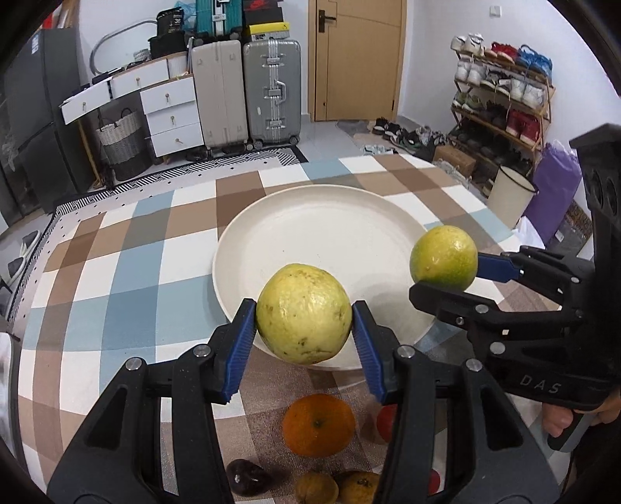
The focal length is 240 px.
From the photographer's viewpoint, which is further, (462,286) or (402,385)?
(462,286)

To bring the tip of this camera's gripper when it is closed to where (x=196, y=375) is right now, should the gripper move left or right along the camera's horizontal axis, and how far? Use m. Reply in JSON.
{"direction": "left", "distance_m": 0.034}

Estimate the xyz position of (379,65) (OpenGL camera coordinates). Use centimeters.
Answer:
(70.1, 163.0, -166.3)

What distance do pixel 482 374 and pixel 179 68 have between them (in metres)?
1.632

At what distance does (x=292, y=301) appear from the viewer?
0.325 ft

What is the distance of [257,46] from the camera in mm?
1006

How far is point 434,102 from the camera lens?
1.576 m

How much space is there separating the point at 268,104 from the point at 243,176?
1.216 m

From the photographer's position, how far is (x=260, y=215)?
0.238m

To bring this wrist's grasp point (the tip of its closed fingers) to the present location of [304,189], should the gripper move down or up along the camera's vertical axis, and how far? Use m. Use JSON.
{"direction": "up", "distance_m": 0.093}

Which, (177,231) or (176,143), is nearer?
(177,231)

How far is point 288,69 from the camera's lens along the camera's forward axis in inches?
45.18

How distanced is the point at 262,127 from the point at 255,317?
4.951 feet

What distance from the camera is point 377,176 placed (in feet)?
1.102

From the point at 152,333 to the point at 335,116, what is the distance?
2231 millimetres

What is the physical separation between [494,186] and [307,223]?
1.192m

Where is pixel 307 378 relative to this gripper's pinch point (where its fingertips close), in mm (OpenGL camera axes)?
(3, -59, -14)

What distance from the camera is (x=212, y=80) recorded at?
1080 mm

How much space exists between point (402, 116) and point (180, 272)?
2.548 meters

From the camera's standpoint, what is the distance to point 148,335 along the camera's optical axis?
15.8 cm

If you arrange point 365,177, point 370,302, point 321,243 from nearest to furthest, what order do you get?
point 370,302 → point 321,243 → point 365,177

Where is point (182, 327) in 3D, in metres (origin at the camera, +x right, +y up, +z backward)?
(-0.099, -0.070, -0.168)

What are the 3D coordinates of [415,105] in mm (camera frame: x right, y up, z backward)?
(1074, 1313, -1830)

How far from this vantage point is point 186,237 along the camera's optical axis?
0.242 meters

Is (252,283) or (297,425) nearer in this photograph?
(297,425)

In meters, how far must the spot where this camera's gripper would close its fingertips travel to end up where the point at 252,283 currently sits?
0.078

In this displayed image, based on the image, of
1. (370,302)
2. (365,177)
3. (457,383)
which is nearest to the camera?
(457,383)
